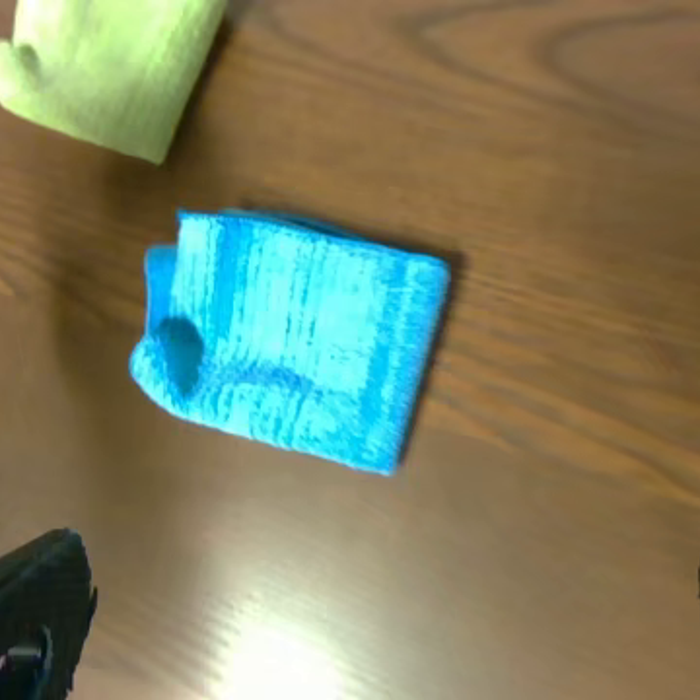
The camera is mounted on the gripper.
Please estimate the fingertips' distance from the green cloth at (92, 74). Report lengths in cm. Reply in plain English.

Approximately 43.0 centimetres.

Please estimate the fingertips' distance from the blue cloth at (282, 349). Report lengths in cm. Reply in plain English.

Approximately 25.6 centimetres.

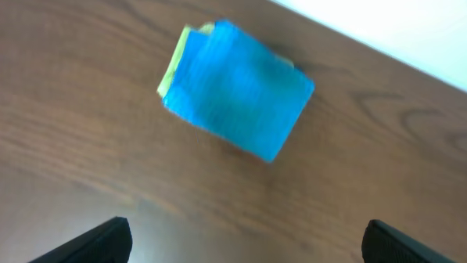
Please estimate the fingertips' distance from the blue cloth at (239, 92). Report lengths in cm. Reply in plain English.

Approximately 22.6 centimetres.

